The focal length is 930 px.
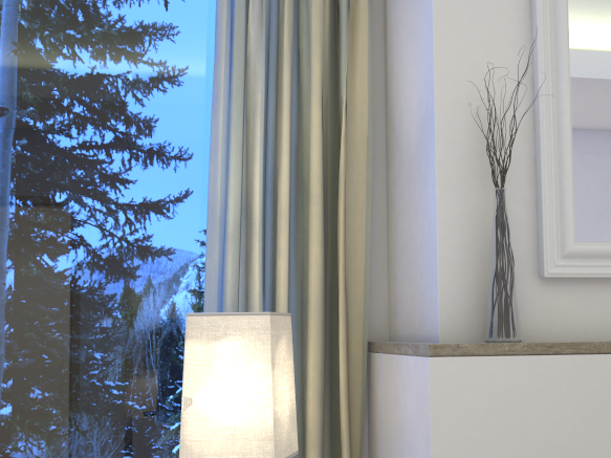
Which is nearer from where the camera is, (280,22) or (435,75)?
(435,75)

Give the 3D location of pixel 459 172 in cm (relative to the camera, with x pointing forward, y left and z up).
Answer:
(214, -36, 13)

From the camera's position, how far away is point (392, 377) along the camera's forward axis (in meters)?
2.22

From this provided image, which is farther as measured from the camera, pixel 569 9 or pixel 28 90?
pixel 28 90

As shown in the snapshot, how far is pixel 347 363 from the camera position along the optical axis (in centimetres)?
234

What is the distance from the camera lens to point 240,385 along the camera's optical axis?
76.3 inches

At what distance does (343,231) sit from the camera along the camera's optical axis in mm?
2363

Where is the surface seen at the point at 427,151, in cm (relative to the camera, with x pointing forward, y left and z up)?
(219, -29, 18)

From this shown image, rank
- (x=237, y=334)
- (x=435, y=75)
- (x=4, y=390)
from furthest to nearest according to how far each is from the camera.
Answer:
(x=4, y=390) → (x=435, y=75) → (x=237, y=334)

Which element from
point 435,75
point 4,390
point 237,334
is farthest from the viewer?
point 4,390

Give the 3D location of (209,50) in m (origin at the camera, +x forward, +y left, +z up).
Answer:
(2.53, 0.26, 0.48)

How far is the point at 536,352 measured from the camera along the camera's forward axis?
2.03 m

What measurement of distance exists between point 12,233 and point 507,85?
50.5 inches

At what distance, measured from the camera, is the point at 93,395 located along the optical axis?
7.76 ft

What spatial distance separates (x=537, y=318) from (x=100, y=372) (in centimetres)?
110

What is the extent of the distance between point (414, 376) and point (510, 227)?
42 cm

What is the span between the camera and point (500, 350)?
6.59 feet

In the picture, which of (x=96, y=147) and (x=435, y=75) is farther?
(x=96, y=147)

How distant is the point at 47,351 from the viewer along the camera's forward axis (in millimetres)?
2354

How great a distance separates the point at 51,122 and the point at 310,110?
2.20 feet

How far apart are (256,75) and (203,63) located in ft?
0.70

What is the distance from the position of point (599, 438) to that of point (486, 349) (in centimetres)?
33

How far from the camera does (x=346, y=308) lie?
236 cm
